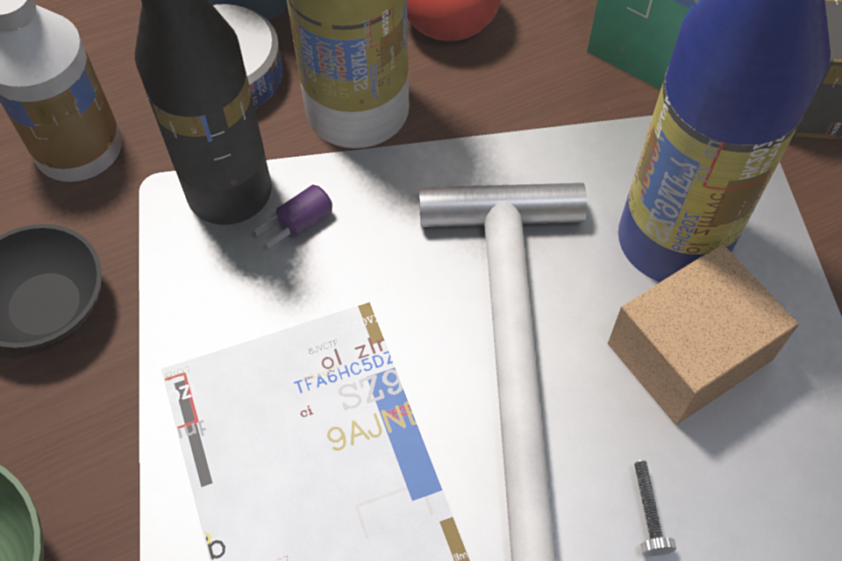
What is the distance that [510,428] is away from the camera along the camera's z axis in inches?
22.59

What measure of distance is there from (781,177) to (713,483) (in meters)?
0.234

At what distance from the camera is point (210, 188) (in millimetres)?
633

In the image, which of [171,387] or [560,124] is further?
[560,124]

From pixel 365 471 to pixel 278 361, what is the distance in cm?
8.9

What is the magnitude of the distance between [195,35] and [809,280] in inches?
16.38

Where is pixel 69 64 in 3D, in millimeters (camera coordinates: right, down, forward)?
(-218, -134, 611)

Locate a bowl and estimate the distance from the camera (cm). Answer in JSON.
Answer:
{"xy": [45, 284], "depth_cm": 64.4}

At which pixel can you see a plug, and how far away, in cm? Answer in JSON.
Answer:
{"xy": [299, 213], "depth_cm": 65.3}

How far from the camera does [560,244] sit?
663 millimetres

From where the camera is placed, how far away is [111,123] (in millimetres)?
683

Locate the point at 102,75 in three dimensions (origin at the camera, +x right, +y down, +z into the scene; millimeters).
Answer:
(-239, -153, 737)

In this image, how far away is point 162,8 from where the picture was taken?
0.516 meters

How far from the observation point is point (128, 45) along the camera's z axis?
0.752 meters

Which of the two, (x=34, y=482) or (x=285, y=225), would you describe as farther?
(x=285, y=225)

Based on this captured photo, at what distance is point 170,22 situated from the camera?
52.4 cm

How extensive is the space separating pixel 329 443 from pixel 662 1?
36.7 centimetres

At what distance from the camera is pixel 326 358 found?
608 mm

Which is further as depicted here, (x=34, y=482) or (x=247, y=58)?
(x=247, y=58)
